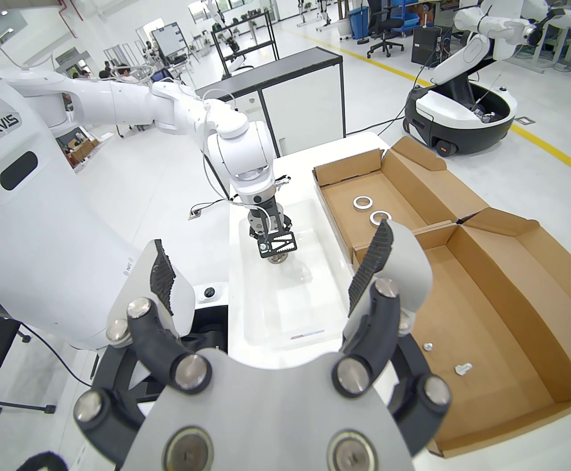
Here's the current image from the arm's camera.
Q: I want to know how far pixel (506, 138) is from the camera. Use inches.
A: Estimated at 61 inches.
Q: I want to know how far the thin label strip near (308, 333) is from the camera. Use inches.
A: Estimated at 16 inches.
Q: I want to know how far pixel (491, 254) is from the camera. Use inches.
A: Estimated at 14 inches.
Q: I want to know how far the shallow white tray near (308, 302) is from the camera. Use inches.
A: Estimated at 18 inches.
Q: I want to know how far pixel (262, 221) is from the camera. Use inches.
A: Estimated at 16 inches.
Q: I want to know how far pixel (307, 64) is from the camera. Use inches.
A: Estimated at 35 inches.
